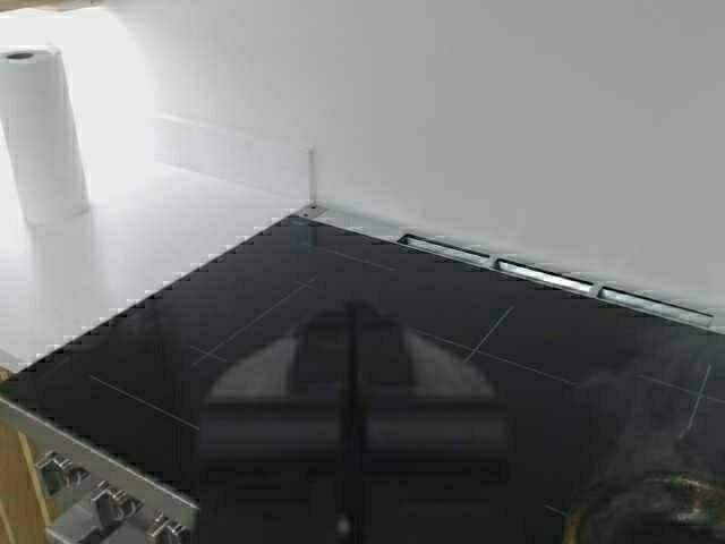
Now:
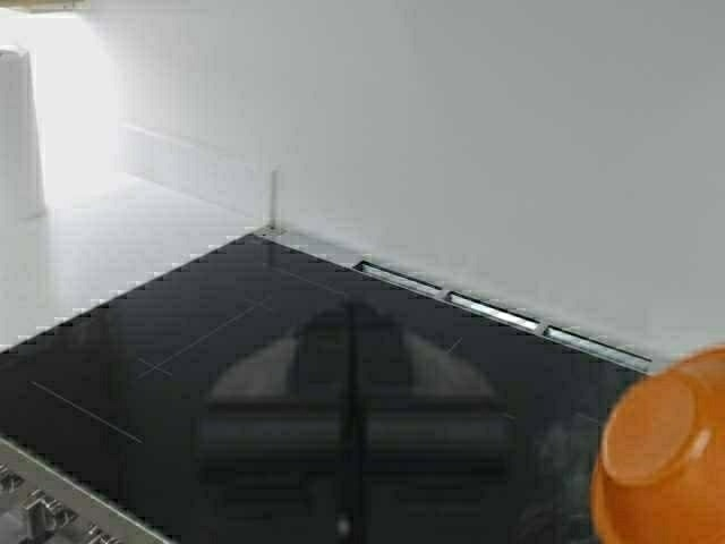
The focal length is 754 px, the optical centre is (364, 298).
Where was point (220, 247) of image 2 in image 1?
[263, 231]
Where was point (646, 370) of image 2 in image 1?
[708, 325]
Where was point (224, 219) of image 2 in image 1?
[265, 202]
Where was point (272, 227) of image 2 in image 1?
[313, 206]
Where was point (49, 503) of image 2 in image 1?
[115, 494]
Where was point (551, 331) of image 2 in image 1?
[604, 292]
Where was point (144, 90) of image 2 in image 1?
[176, 79]
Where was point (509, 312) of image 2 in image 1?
[562, 276]
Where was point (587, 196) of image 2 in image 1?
[635, 150]
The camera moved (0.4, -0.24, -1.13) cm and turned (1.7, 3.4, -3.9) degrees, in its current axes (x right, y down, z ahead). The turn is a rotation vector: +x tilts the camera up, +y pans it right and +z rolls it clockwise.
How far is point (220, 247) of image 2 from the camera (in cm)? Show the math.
In image 1: (263, 231)
Lens distortion: small
With the camera's turn undone = (263, 231) rotated by (-1.7, -3.4, 3.9) degrees = (221, 245)
Disparity in y = 245 - 247 = -2 px, too small to triangulate
Depth by eye: about 110.6 cm
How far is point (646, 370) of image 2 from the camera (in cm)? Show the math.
In image 1: (708, 325)
Lens distortion: small
With the camera's turn undone = (708, 325) rotated by (-1.7, -3.4, 3.9) degrees = (653, 368)
Disparity in x = 653 - 646 = 7 px, too small to triangulate
Depth by eye: about 93.2 cm
